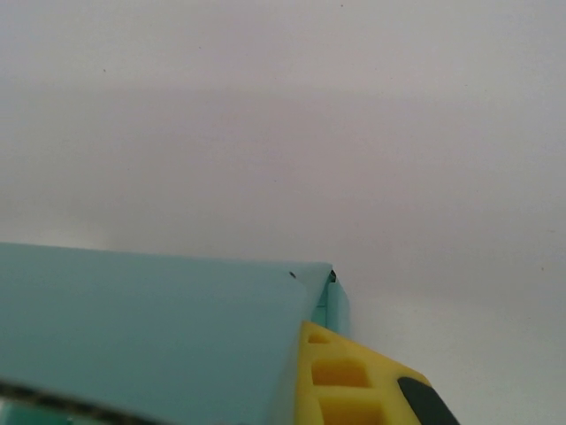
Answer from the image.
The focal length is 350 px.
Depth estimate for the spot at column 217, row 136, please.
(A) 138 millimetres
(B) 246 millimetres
B
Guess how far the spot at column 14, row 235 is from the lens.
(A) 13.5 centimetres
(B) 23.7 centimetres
B
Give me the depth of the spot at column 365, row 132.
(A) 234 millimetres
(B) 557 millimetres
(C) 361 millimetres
A
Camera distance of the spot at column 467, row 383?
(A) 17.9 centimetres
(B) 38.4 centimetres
A
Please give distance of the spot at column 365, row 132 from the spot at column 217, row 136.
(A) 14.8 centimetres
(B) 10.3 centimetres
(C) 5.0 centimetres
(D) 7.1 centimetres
B
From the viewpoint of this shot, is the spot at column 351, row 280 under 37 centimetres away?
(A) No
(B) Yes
B
